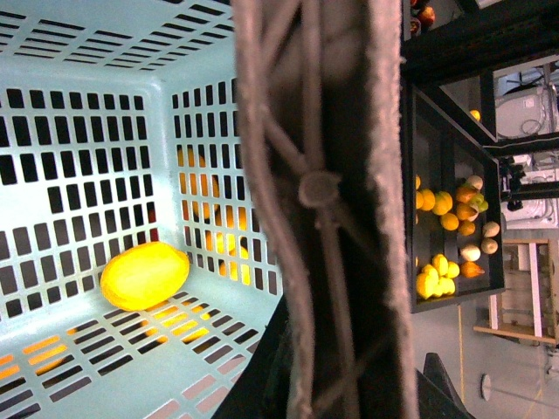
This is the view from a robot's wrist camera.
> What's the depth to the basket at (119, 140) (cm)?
The basket at (119, 140) sits about 30.5 cm away.
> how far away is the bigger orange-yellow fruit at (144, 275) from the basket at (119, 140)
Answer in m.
Estimated: 0.122 m.
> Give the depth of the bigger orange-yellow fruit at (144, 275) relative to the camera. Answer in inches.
Somewhere near 12.2 in.
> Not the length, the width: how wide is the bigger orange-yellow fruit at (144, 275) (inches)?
2.2 in wide.
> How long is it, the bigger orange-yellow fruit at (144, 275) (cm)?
It measures roughly 7.9 cm.
